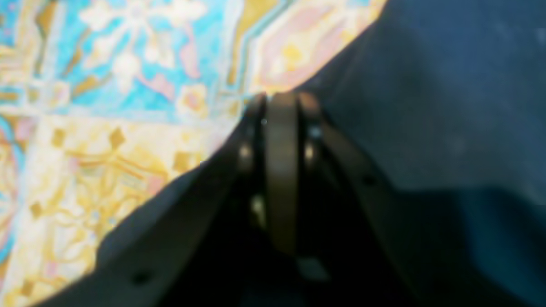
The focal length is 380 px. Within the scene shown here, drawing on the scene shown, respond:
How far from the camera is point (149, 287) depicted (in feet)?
0.183

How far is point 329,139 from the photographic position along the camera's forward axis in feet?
0.307

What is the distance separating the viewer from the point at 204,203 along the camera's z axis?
0.252ft

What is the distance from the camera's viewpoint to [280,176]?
94 millimetres

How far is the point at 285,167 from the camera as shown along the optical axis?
9.3 centimetres

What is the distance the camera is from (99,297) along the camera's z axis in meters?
0.054

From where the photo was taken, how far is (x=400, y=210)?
72mm
